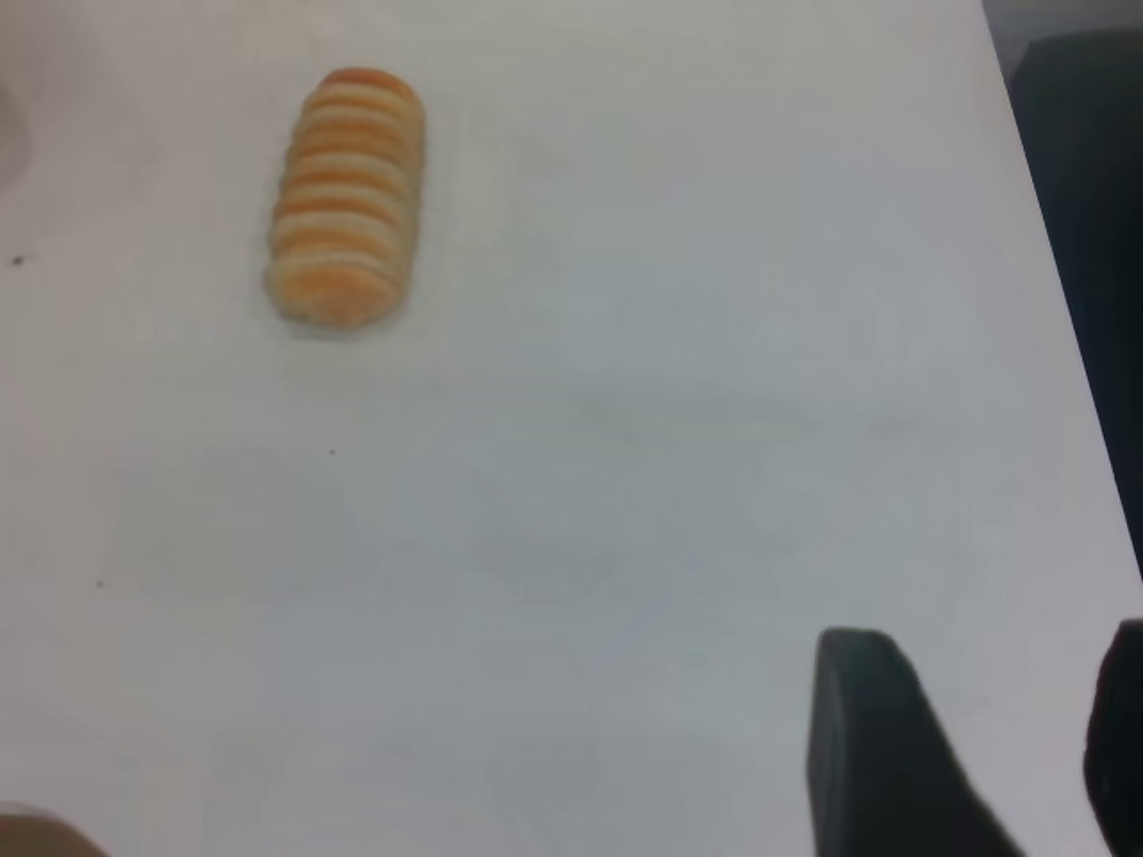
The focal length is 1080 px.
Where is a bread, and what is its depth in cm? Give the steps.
Location: (345, 199)
Endpoints: (280, 187), (421, 209)
Size in the image = sqrt((421 - 280)**2 + (209 - 187)**2) = 143 px
Actual size ~ 6.6 cm
Distance = focal length * actual size / size in the image = 1080 * 6.6 / 143 = 49.8 cm
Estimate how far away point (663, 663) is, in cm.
44.2
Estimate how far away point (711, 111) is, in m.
0.61
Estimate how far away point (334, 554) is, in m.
0.45
